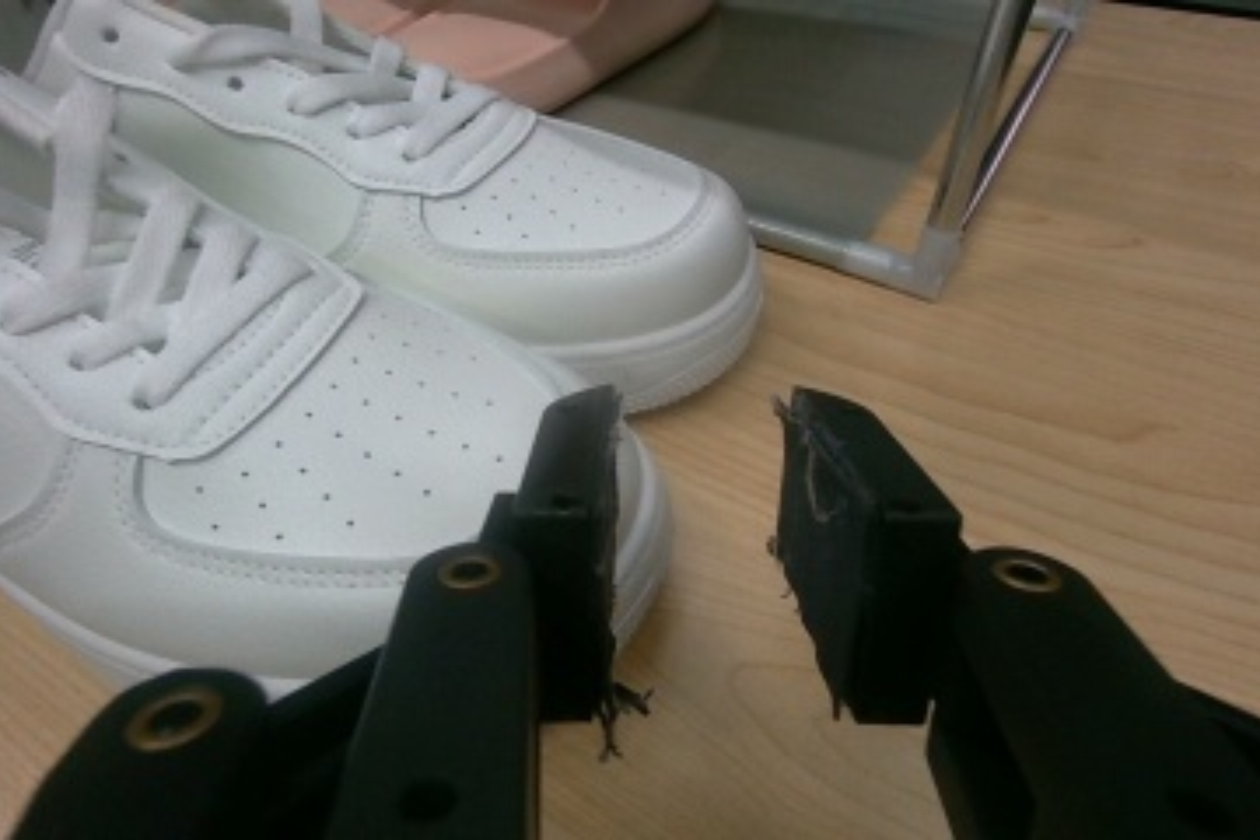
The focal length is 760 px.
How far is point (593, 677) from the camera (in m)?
0.077
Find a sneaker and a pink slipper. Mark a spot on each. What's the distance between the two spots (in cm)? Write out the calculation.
Sneaker: pixel (201, 428), depth ≈ 12.4 cm
Pink slipper: pixel (537, 47), depth ≈ 33.8 cm
Gap across the image ≈ 17.0 cm
Depth gap = 33.8 − 12.4 = 21.4 cm
Straight-line distance = √(gap across the image² + depth gap²) = √(17.0² + 21.4²) = 27.3 cm
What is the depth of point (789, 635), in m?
0.178
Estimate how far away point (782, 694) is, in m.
0.169
